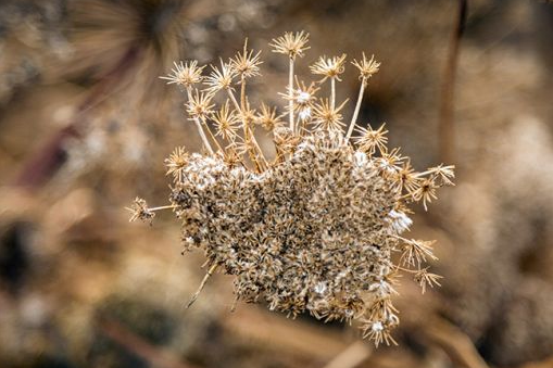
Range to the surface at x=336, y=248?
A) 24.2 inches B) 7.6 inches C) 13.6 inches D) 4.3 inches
B) 7.6 inches
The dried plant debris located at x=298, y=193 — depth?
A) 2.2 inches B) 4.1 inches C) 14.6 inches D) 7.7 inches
D) 7.7 inches
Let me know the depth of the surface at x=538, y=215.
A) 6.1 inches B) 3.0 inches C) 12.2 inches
C) 12.2 inches
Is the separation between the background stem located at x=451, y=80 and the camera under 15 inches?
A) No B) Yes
B) Yes
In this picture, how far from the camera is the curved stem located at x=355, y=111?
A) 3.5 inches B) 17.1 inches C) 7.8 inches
C) 7.8 inches
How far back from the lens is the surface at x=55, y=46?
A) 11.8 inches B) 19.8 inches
A) 11.8 inches
